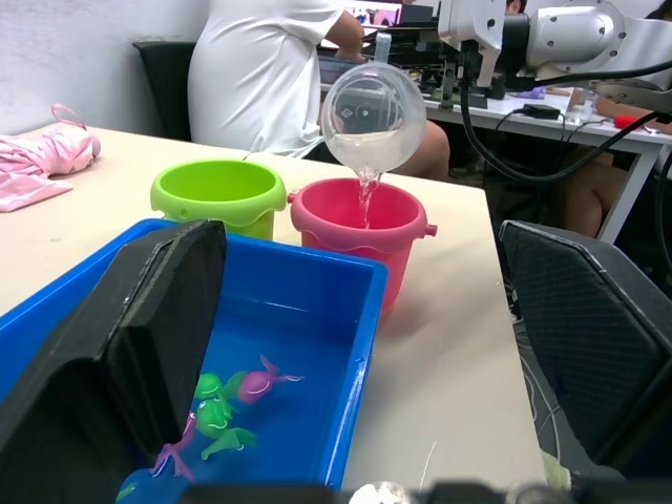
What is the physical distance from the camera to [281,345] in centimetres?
31.0

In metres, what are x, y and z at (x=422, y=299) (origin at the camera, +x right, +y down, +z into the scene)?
(0.085, 0.049, 0.398)

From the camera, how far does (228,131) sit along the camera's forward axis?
1.026m

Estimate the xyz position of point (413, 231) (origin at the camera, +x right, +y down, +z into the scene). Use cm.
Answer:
(6.2, -1.3, 32.7)

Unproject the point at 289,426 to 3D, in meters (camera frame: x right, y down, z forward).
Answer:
(-0.027, 0.108, 0.250)

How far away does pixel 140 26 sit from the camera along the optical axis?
3.181 ft

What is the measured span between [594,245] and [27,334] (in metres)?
0.275

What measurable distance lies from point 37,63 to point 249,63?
1.360ft

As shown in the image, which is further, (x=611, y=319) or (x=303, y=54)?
(x=303, y=54)

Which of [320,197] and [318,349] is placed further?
[320,197]

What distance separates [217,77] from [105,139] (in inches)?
13.89

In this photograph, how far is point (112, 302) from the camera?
0.197 feet

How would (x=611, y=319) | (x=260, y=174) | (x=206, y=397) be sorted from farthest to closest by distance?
(x=260, y=174), (x=206, y=397), (x=611, y=319)

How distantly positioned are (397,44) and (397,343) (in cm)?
28.3

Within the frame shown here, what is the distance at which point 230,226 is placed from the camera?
0.338 metres

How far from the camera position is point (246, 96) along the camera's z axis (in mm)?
990

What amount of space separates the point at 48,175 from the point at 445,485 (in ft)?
2.236

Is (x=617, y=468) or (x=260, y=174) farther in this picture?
(x=260, y=174)

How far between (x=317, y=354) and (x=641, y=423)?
0.845 feet

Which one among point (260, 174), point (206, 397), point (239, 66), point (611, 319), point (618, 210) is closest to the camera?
point (611, 319)

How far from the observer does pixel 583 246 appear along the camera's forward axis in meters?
0.072

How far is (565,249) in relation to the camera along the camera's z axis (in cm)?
7.4

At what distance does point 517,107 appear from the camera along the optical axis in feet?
3.962
